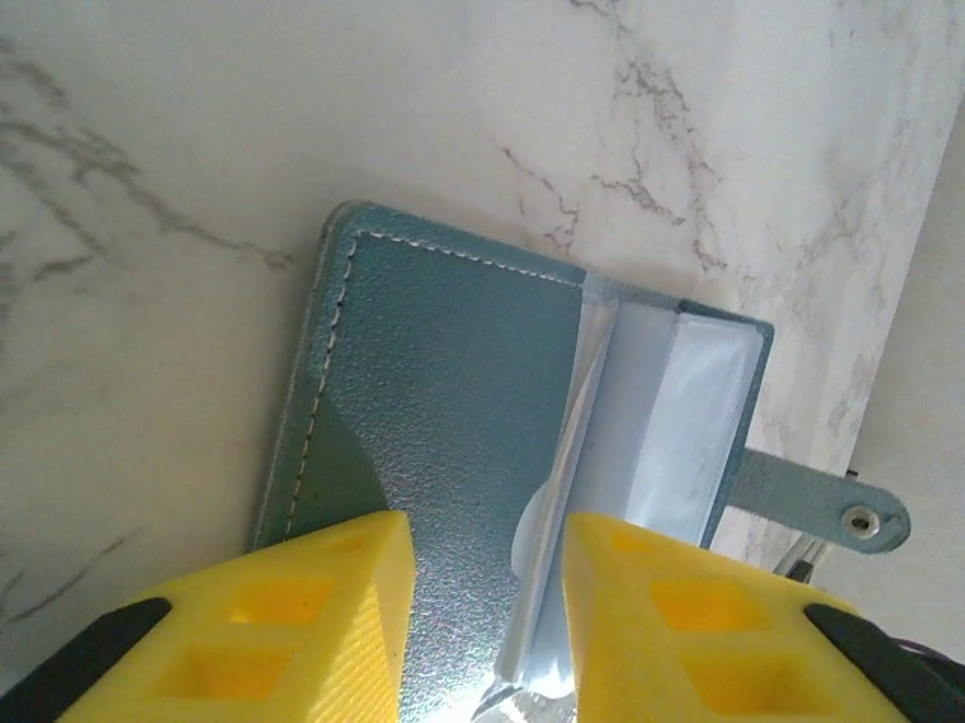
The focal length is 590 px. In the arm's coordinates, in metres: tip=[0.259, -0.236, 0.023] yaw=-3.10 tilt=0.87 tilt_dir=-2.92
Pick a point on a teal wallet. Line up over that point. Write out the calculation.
Teal wallet: pixel (436, 392)
Going straight down, the gripper lands at: (445, 519)
Error right in the picture ≈ -0.001 m
Error up in the picture ≈ 0.024 m
Picture right, in the arm's axes = (cos(yaw), sin(yaw)) = (cos(-3.10), sin(-3.10)) = (-0.999, -0.042)
Picture up, in the arm's axes = (-sin(yaw), cos(yaw)) = (0.042, -0.999)
Move = error right × picture right + error up × picture up = -0.001 × (-0.999, -0.042) + 0.024 × (0.042, -0.999) = (0.002, -0.024) m
New position = tip + move = (0.259, -0.236) + (0.002, -0.024) = (0.261, -0.260) m
Length of the move = √(0.002² + (-0.024)²) = 0.024 m
Already lined up (within 0.02 m)? 0.024 ≥ 0.02, so no
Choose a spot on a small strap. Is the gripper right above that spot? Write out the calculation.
Small strap: pixel (822, 505)
Going straight down, the gripper lands at: (445, 519)
Error right in the picture ≈ 0.117 m
Error up in the picture ≈ -0.041 m, after correcting for the viewing angle (in raw pixels, the point is above the landing spot)
Picture right, in the arm's axes = (cos(yaw), sin(yaw)) = (cos(-3.10), sin(-3.10)) = (-0.999, -0.042)
Picture up, in the arm's axes = (-sin(yaw), cos(yaw)) = (0.042, -0.999)
Move = error right × picture right + error up × picture up = 0.117 × (-0.999, -0.042) + (-0.041) × (0.042, -0.999) = (-0.119, 0.036) m
New position = tip + move = (0.259, -0.236) + (-0.119, 0.036) = (0.140, -0.200) m
Length of the move = √((-0.119)² + 0.036²) = 0.124 m
Lined up (within 0.02 m)? 0.124 ≥ 0.02, so no
